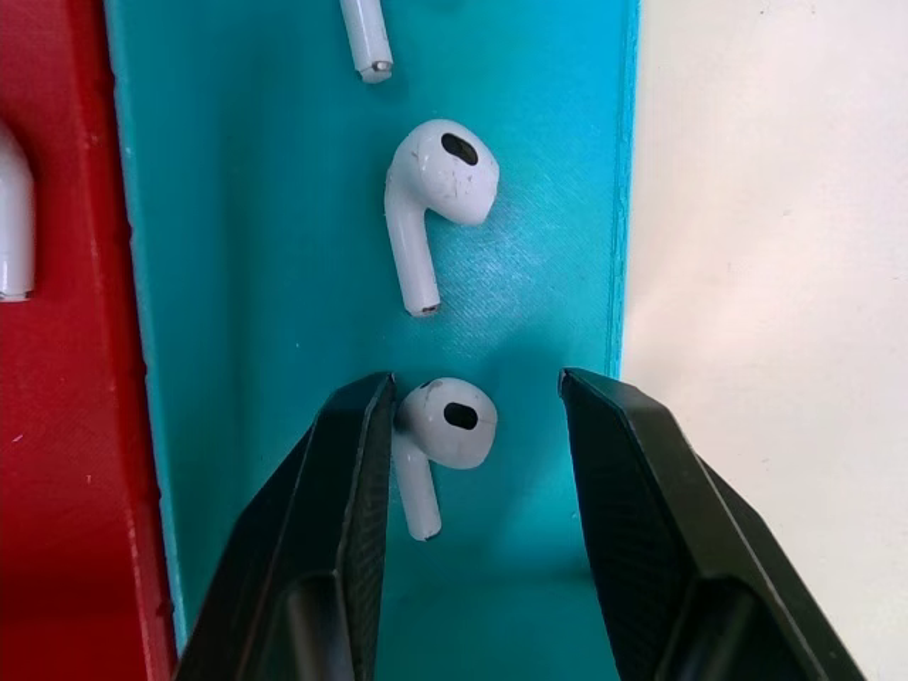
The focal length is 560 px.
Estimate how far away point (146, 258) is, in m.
0.08
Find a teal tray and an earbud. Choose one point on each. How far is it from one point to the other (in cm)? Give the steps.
Teal tray: at (257, 142), depth ≈ 9.6 cm
Earbud: at (446, 422), depth ≈ 10.2 cm
Gap in the image plane ≈ 5.9 cm
Depth gap = 10.2 - 9.6 = 0.6 cm
Distance = sqrt(gap in the image plane^2 + depth gap^2) = sqrt(5.9^2 + 0.6^2) = 5.9 cm
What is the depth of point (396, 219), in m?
0.10
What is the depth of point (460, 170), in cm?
9.0
